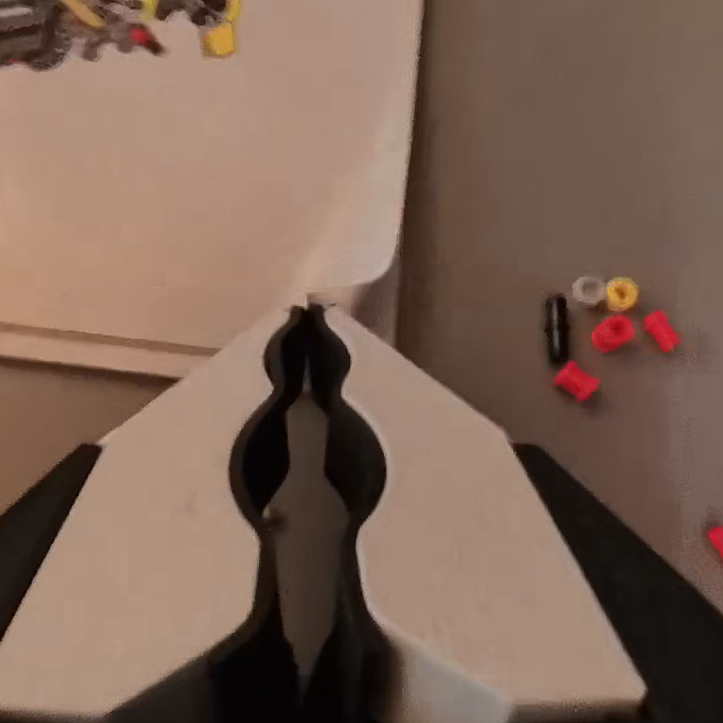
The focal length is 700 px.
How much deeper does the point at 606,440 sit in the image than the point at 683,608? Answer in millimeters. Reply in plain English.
The point at 606,440 is farther by 100 mm.
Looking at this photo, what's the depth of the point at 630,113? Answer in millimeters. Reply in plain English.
202 mm or so.
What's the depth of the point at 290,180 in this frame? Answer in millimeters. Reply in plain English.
180 mm from the camera.
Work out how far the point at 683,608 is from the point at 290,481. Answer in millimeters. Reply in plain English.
My estimate is 100 mm.
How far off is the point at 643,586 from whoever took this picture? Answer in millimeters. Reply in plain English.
77 mm or so.
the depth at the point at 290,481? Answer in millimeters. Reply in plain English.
It's 161 mm away.
